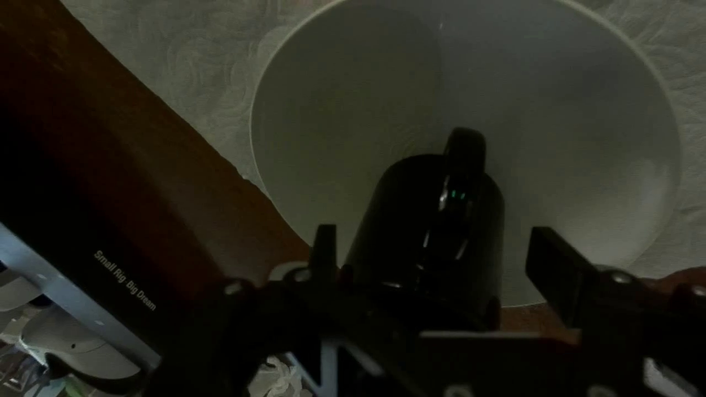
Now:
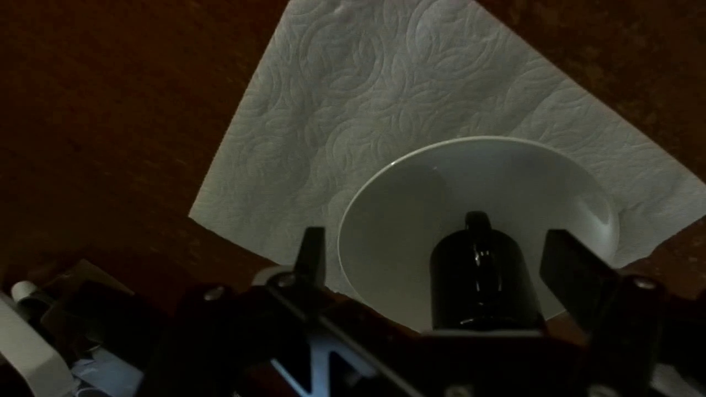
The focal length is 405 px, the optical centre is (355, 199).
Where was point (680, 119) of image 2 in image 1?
out of view
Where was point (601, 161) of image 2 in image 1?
[695, 121]
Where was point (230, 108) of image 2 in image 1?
out of view
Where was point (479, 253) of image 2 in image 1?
[448, 192]
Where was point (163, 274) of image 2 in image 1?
[16, 69]
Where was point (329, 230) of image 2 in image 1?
[252, 86]
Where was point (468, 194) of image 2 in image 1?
[471, 100]
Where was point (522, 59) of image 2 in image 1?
out of view
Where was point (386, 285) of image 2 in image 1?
[309, 193]
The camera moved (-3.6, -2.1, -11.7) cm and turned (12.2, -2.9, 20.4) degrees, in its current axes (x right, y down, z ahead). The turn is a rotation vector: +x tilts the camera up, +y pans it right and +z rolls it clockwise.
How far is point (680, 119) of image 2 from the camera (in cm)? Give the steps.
Same point in image 1: out of view, so can't triangulate
Depth by eye ≈ 27.7 cm
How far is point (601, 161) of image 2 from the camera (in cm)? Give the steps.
Same point in image 1: (695, 121)
Lens distortion: small
With the camera's turn undone = (695, 121) rotated by (-12.2, 2.9, -20.4) degrees = (679, 89)
Shift in x = 679 - 601 = 78 px
Pixels from centre = 679 - 355 = 324 px
Depth = (focal length · move right - pixels from centre · move ahead) / shift = (405 · (-3.6) - 324 · (-11.7)) / 78 = (-1458 - (-3790.8)) / 78 = 2332.8 / 78 = 29.9 cm
